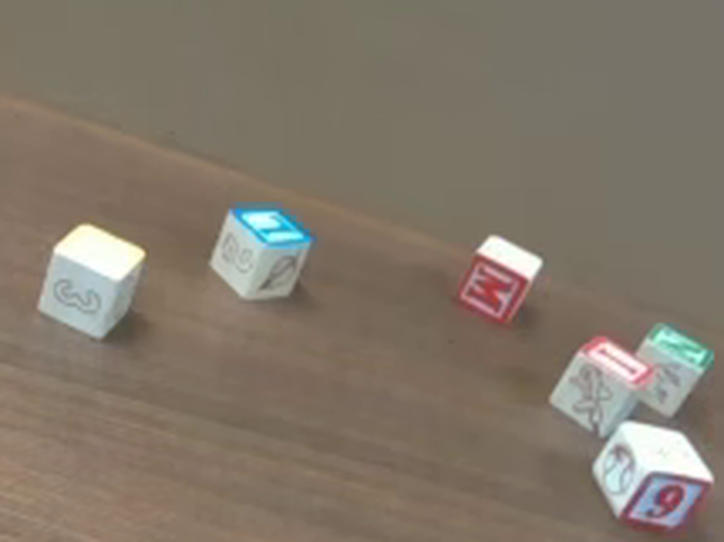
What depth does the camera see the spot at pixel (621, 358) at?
I'd say 0.518 meters.
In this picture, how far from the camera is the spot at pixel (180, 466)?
It's 0.379 meters away.
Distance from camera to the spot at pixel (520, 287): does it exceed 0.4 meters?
yep
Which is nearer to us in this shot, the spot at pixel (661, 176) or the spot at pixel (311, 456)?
Should be the spot at pixel (311, 456).
